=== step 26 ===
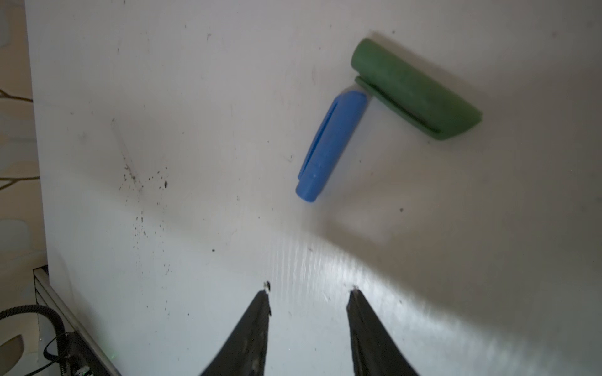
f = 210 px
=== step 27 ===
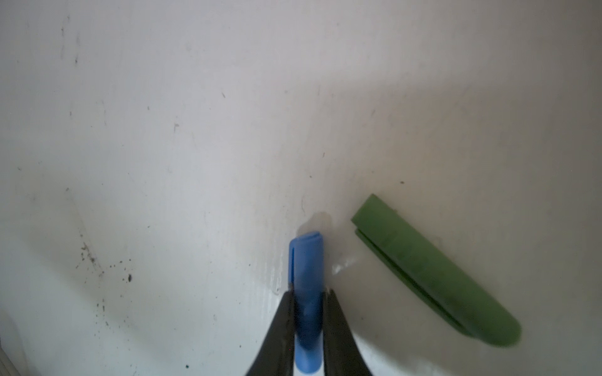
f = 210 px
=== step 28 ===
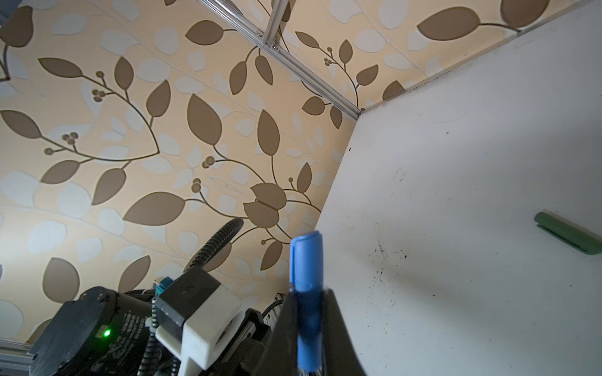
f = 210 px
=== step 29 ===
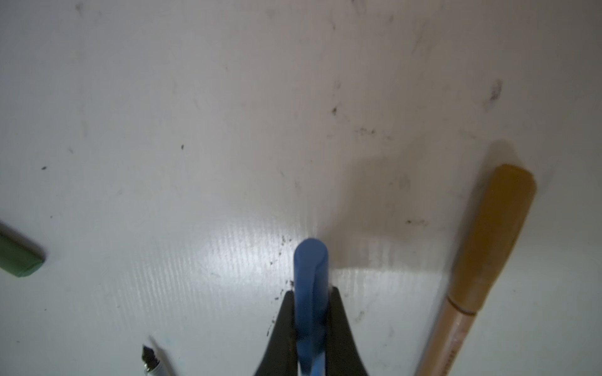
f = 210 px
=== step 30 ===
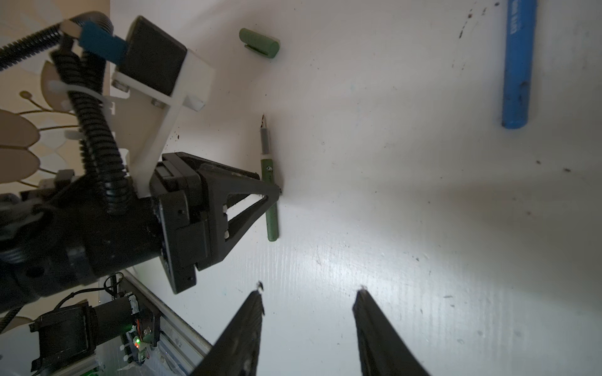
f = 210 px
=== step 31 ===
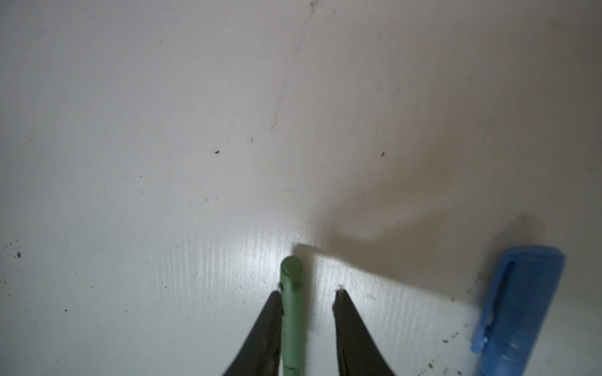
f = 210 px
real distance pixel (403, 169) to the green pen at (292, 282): 8 cm
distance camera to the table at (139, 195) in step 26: 22 cm
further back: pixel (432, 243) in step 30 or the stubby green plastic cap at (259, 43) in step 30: the stubby green plastic cap at (259, 43) in step 30
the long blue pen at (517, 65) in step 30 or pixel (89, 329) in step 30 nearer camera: the long blue pen at (517, 65) in step 30
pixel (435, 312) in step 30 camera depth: 14 cm
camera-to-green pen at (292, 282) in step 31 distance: 12 cm
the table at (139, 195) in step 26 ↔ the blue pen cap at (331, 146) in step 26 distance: 22 cm
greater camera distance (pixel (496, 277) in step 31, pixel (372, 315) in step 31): pixel (372, 315) in step 31
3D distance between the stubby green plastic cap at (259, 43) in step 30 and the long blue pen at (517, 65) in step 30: 21 cm
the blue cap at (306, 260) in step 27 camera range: 9 cm
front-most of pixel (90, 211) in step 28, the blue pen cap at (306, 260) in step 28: the blue pen cap at (306, 260) in step 28
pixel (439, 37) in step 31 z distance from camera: 8 cm
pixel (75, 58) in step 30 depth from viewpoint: 11 cm
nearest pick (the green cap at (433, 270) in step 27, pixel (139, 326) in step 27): the green cap at (433, 270) in step 27
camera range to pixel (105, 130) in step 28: 58 cm
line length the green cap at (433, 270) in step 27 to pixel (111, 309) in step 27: 25 cm
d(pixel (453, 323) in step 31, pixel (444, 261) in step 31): 3 cm
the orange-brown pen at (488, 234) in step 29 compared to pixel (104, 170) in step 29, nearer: the orange-brown pen at (488, 234) in step 29
